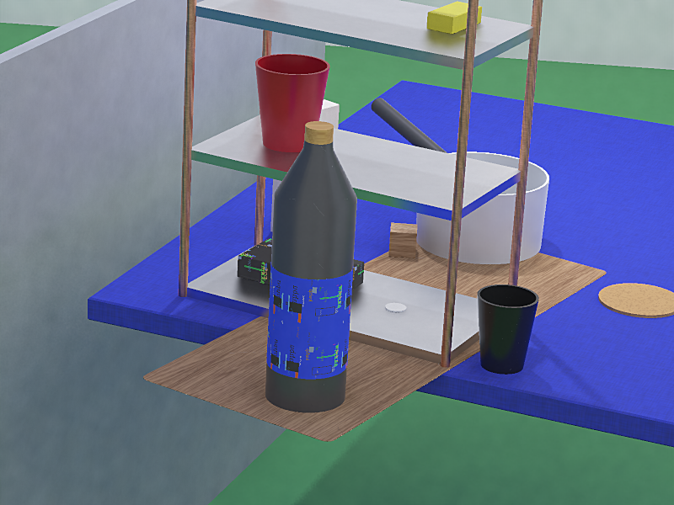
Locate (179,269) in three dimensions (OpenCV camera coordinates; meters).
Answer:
(-0.190, 0.021, 2.647)

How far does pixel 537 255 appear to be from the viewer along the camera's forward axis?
285.1 centimetres

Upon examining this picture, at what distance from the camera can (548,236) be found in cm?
292.2

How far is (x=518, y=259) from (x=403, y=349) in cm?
19.8

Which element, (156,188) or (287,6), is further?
(156,188)

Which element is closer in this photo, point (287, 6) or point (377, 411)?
point (377, 411)

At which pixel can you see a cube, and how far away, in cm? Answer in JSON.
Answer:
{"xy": [403, 240], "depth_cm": 280.9}

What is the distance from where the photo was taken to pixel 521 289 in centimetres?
251.2

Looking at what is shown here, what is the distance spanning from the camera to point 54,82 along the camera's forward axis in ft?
9.05

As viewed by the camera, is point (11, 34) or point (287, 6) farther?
point (11, 34)

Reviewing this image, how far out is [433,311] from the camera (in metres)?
2.62

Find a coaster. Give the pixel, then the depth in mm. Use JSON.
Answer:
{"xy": [638, 300], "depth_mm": 2716}

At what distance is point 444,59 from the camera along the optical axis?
2.39m

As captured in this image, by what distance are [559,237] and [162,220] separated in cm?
58.8

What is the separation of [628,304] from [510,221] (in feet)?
0.64

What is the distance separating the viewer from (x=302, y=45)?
351.2 cm

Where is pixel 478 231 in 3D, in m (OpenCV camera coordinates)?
(0.179, -0.026, 2.794)

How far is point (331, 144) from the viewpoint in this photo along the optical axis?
229.9 centimetres

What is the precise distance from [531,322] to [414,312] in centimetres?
18.8
